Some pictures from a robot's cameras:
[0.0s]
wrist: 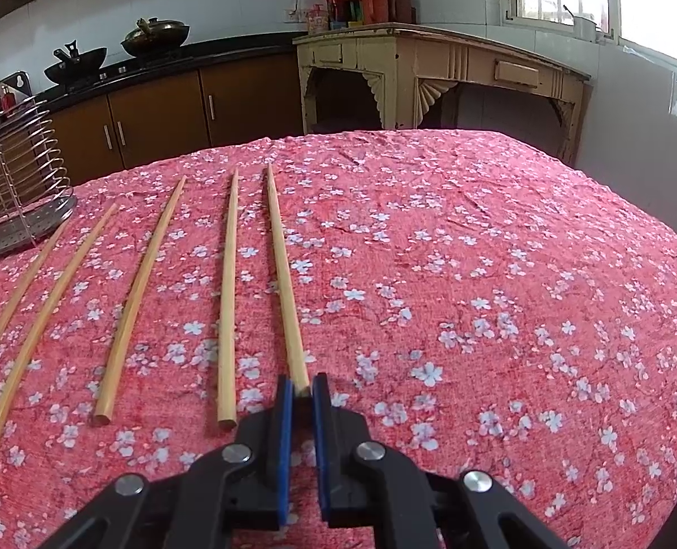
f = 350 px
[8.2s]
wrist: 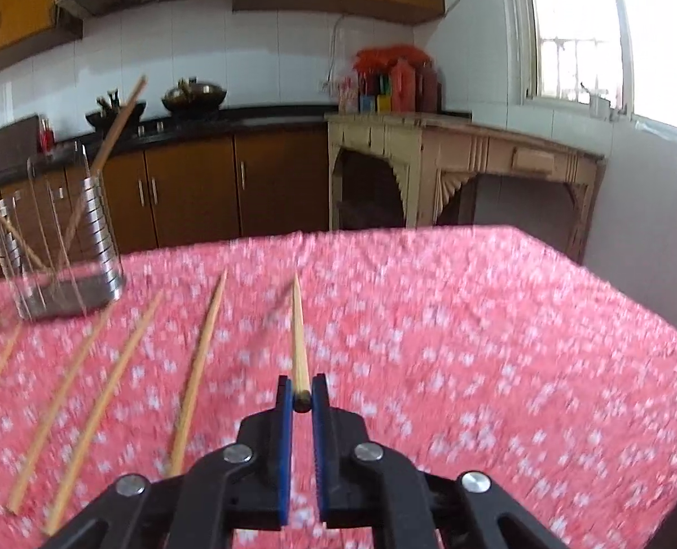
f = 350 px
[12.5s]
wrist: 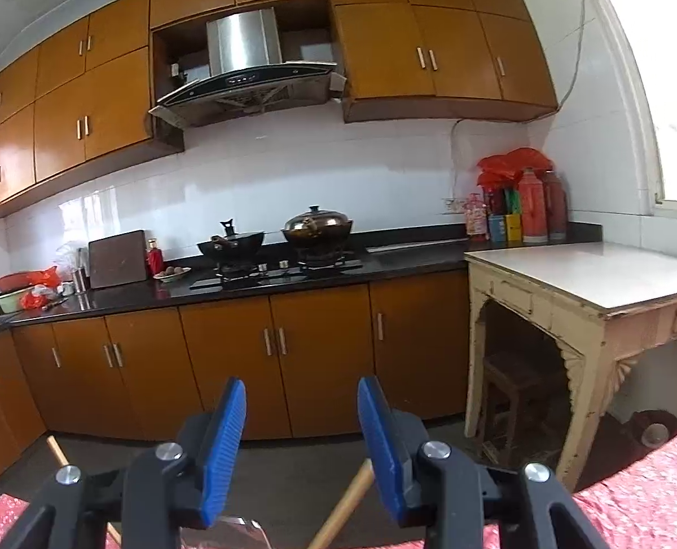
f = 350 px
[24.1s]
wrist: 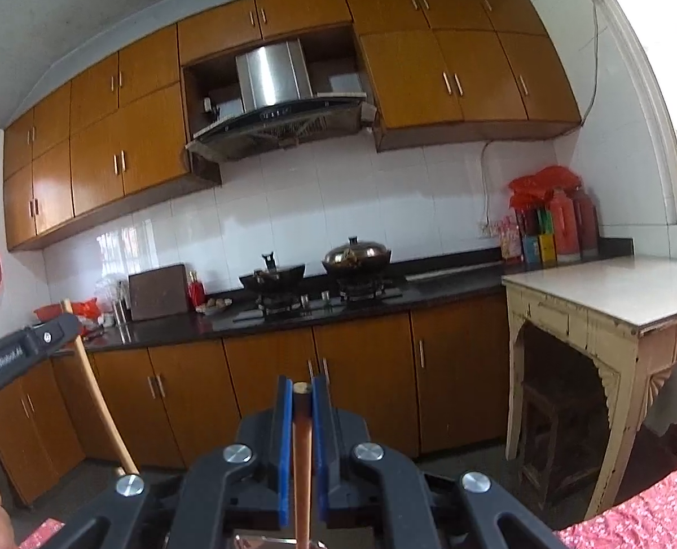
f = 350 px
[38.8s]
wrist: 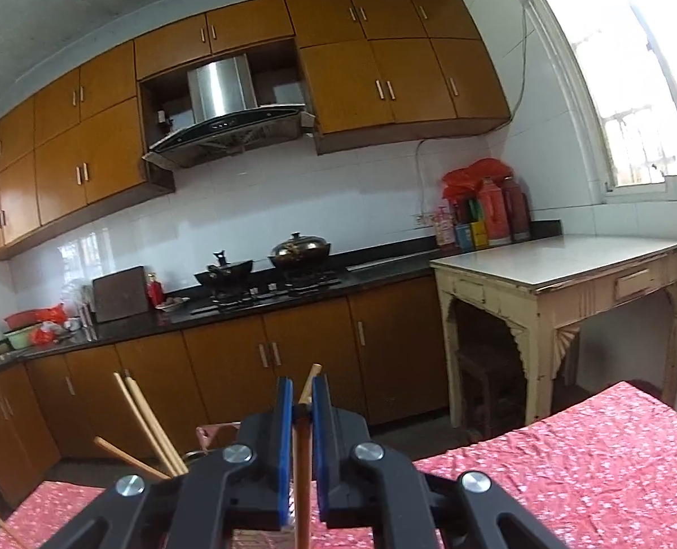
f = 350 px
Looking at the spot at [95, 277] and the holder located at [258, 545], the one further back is the spot at [95, 277].
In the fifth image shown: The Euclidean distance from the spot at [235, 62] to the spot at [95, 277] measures 1612 millimetres.
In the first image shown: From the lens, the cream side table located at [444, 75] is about 676 millimetres away.
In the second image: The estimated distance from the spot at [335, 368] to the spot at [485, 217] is 1657 millimetres.
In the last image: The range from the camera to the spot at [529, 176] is 1713 millimetres.
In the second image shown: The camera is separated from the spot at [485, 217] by 1670 millimetres.
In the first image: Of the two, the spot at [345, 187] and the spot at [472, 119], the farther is the spot at [472, 119].
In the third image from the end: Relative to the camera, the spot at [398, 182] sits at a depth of 1793 millimetres.
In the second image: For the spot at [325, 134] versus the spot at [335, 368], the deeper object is the spot at [325, 134].
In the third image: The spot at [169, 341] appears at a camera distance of 1282 millimetres.
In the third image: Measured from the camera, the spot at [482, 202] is 1733 millimetres away.
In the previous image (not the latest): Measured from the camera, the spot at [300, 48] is 1469 millimetres away.
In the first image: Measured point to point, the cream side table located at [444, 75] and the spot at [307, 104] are 734 millimetres apart.
